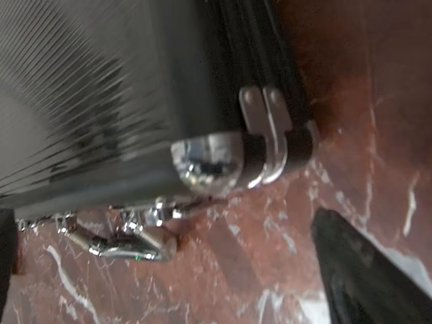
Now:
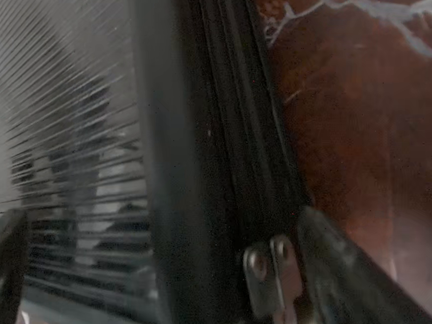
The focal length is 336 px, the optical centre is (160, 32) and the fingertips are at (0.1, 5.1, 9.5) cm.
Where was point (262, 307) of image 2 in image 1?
[255, 128]
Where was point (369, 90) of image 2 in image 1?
out of view
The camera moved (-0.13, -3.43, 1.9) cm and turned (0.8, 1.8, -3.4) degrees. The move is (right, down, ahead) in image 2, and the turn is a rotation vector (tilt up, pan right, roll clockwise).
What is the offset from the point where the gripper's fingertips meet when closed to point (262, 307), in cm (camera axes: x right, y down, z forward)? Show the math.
Same point in image 1: (255, 128)
Lens distortion: small
Corrected for the turn = (255, 128) rotated by (-0.8, -1.8, 3.4) degrees = (238, 137)
Disparity in y = 137 - 307 = -170 px
Pixels from centre = 137 - 32 = 105 px
Depth = (focal length * move down - pixels from centre * move ahead) / disparity = (336 * (-3.43) - 105 * 1.9) / (-170) = (-1152.48 - 199.5) / (-170) = -1351.98 / (-170) = 8.0 cm
Right of the camera ~ 2.4 cm
Down from the camera ~ 6.1 cm
Offset = (right, down, depth) - fingertips = (2.4, 6.1, 8.0) - (0.1, 5.1, 9.5) = (2.3, 1.0, -1.5) cm
If I closed now, would that point be between the fingertips? maybe
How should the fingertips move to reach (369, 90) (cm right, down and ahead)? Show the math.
Same point in image 1: out of view, so can't triangulate
Estimated depth ~ 11.5 cm
Right of the camera ~ 7.2 cm
Down from the camera ~ 1.8 cm
Offset = (right, down, depth) - fingertips = (7.2, 1.8, 11.5) - (0.1, 5.1, 9.5) = (7.1, -3.3, 2.0) cm
If I closed now, would that point be between the fingertips? no
